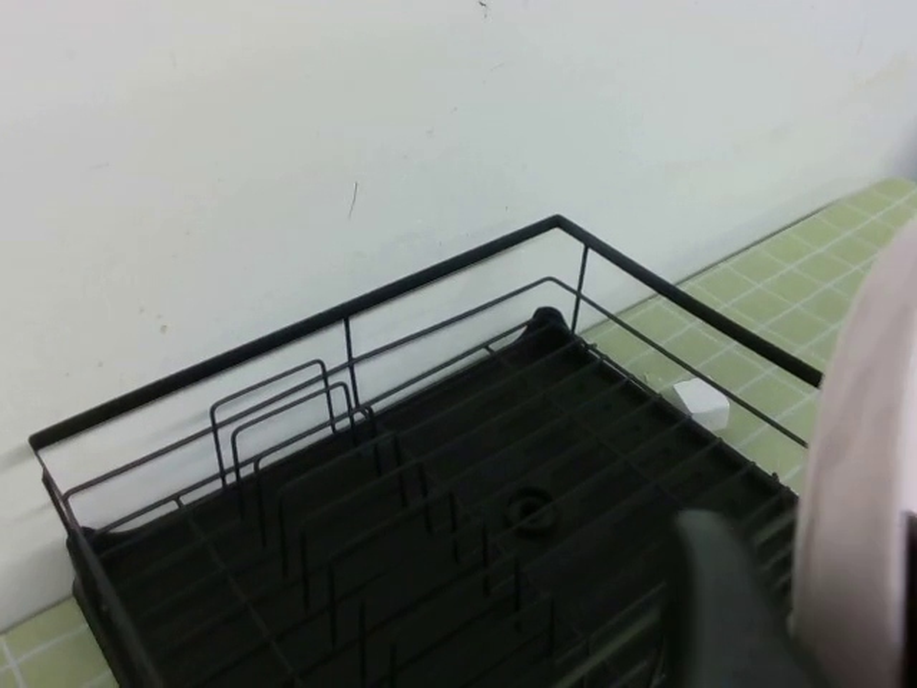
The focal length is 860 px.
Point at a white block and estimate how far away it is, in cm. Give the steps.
Position in the image: (695, 397)
Edge pixels: (675, 385), (727, 419)
Size in the image = sqrt((727 - 675)^2 + (419 - 385)^2) = 62 px
Real size: about 4.6 cm
Distance = focal length * real size / size in the image = 860 * 4.6 / 62 = 63.8 cm
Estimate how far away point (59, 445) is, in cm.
55.0
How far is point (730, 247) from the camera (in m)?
0.933
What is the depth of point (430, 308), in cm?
69.0
